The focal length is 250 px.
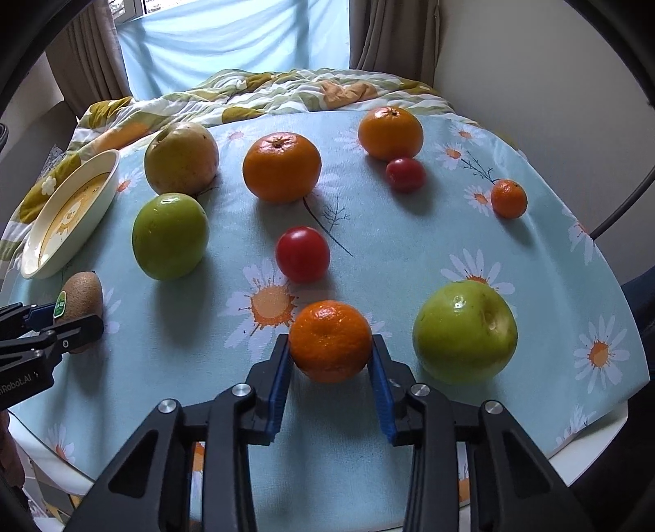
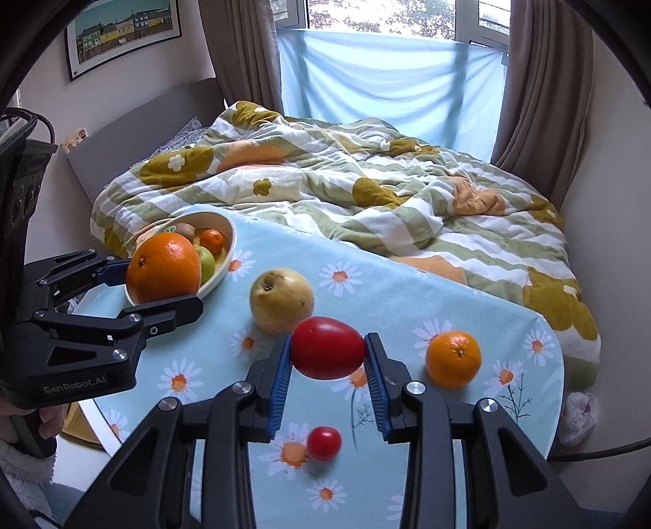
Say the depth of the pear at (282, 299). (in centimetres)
23.6 cm.
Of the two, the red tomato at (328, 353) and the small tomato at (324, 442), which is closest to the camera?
The red tomato.
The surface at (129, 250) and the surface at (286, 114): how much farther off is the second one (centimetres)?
63.5 cm.
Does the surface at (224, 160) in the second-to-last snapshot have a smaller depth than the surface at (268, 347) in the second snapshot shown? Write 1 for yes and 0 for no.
1
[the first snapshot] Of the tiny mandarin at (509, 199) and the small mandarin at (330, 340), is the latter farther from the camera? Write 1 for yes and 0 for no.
0
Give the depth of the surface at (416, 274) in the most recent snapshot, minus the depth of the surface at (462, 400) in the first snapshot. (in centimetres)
20.3 cm.
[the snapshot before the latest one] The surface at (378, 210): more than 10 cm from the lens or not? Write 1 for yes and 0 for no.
1
